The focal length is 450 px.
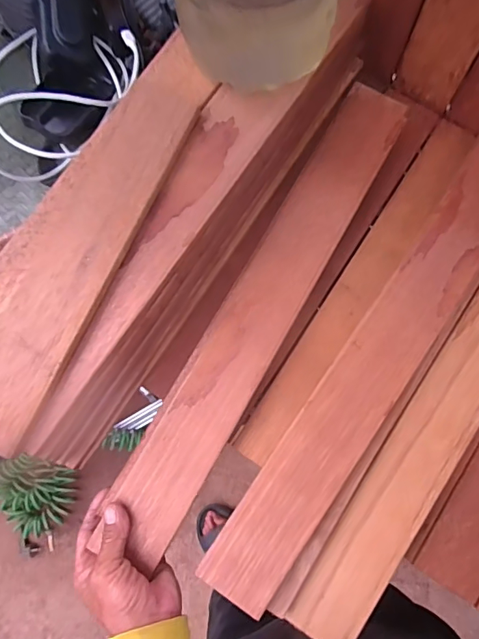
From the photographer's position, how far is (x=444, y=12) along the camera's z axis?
1.367 feet

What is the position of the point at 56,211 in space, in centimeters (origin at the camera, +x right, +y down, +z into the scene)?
(-15.7, -9.2, 40.6)

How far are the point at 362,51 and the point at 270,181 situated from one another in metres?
0.176

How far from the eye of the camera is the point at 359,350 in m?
0.399

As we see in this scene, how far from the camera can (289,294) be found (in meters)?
0.437

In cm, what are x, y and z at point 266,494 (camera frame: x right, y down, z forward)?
(2.4, 15.0, 37.5)

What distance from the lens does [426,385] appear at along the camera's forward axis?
16.24 inches

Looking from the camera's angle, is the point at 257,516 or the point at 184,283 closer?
the point at 257,516

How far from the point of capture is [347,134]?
478 mm

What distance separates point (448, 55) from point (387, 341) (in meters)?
0.288

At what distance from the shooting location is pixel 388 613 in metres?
0.491

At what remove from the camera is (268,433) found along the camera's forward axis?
43.2cm

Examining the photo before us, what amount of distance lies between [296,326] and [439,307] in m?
0.134

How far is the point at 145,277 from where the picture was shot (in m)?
0.390

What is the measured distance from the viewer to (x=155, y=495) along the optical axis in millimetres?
404

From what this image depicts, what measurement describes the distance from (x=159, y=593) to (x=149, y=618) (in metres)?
0.019

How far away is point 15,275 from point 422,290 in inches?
14.06

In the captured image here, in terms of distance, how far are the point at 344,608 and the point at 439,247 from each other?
0.336m

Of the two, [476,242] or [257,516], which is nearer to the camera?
[257,516]

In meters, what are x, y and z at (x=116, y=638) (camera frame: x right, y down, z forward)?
(-0.096, 0.251, 0.346)
